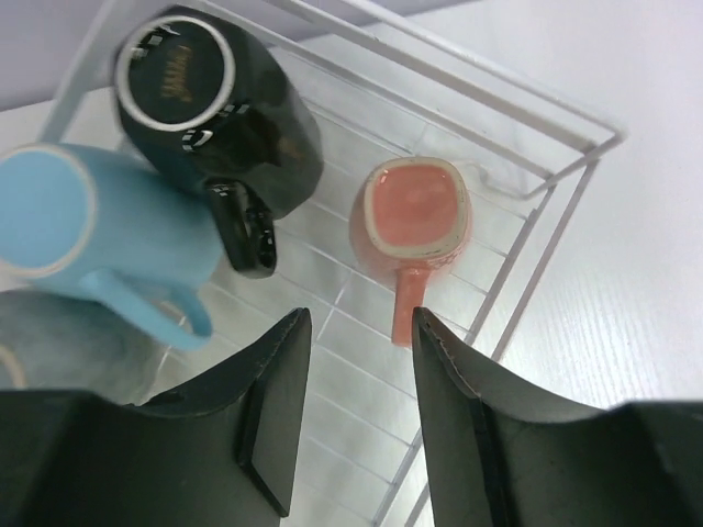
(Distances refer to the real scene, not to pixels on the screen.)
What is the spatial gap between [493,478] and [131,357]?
0.741 ft

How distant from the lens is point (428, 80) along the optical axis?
0.313 metres

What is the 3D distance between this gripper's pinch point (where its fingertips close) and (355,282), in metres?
0.161

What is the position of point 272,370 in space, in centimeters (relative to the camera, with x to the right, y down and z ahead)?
(-1.8, 2.3, 9.3)

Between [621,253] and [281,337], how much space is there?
273 millimetres

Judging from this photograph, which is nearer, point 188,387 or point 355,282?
point 188,387

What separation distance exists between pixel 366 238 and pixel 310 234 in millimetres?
138

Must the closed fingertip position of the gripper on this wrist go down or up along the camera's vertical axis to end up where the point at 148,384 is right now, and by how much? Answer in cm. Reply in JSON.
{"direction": "down", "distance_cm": 5.4}

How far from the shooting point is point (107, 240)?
7.15 inches

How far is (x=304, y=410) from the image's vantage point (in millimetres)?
310

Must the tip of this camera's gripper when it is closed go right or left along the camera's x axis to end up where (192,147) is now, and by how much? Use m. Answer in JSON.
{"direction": "left", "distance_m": 0.067}

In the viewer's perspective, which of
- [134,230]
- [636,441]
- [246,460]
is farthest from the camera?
[134,230]

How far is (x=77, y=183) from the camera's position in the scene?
174 mm

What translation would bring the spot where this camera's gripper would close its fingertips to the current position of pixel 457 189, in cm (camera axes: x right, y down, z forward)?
(4.0, -5.0, 2.7)

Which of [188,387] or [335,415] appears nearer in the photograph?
[188,387]

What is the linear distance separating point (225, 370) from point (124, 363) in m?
0.170

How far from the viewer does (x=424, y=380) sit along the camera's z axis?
0.403ft

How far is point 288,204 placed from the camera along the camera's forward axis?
25.6 cm

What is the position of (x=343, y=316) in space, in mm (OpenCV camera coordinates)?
(-10, 38, 311)

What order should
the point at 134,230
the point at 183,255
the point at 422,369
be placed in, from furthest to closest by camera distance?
the point at 183,255
the point at 134,230
the point at 422,369

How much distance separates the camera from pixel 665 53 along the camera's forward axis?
0.977 ft

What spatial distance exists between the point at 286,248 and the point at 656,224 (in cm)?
26.0

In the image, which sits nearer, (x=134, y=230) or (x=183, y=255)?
(x=134, y=230)

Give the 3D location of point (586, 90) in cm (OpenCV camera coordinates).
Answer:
(16.3, -12.3, 30.2)

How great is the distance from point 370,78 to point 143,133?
197 millimetres

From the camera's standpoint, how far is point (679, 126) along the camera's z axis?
0.294 meters

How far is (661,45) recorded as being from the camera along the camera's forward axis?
29.8 cm
